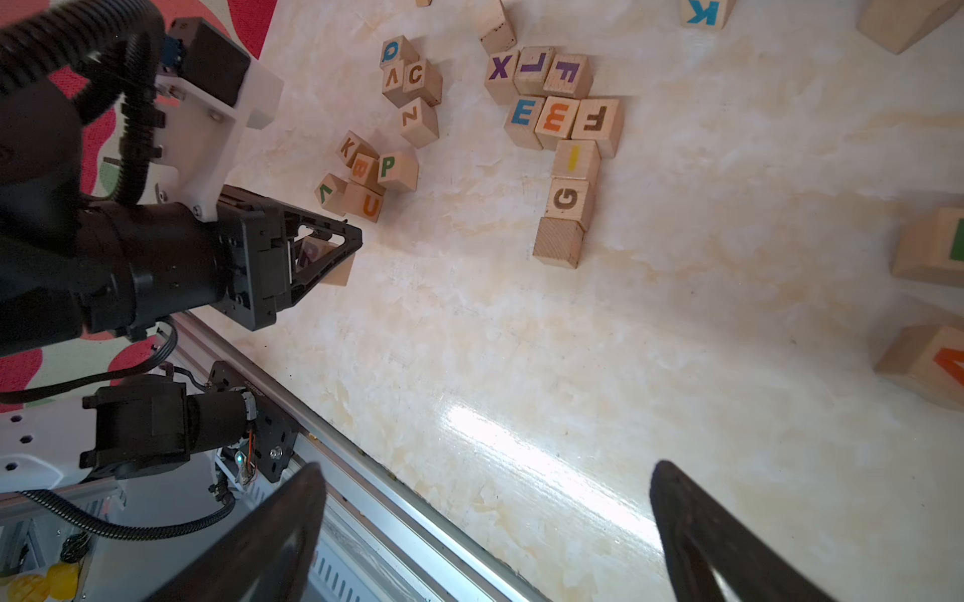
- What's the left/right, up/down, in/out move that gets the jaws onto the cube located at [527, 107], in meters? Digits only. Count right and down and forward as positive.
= [+0.036, -0.091, +0.259]
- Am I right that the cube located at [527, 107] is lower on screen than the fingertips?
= no
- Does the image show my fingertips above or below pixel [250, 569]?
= above
